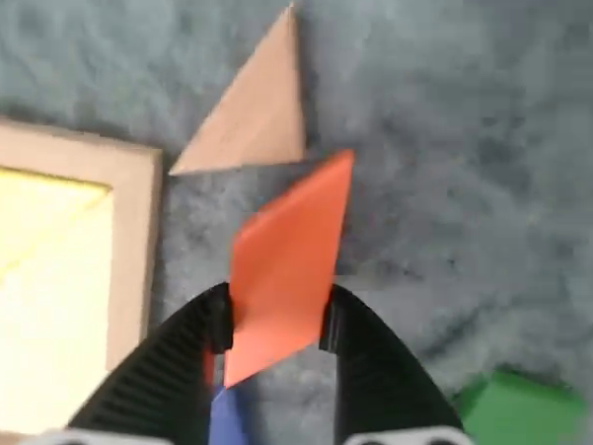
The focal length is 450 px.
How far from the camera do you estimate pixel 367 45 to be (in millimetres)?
104

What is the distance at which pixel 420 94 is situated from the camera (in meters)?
0.109

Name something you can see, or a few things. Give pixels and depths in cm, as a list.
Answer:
- tan triangle [255, 113]: 10.3 cm
- orange parallelogram [287, 259]: 10.8 cm

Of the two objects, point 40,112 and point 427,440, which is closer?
point 427,440

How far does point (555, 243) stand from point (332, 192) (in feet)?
0.222

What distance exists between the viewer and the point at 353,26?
0.103 m

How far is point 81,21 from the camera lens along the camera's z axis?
102 millimetres

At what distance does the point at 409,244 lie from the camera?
4.90 inches

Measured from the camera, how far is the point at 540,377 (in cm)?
14.1

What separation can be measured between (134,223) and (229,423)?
0.071 meters

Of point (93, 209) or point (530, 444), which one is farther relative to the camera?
point (530, 444)

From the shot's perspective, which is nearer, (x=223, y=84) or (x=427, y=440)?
(x=427, y=440)

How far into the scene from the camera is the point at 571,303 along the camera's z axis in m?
0.131

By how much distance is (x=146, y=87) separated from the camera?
108 mm

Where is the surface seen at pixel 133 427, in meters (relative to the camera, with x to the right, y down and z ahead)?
(-0.028, 0.035, 0.076)

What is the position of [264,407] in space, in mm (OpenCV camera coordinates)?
(-10, 61, 149)

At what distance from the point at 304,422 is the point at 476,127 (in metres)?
0.107
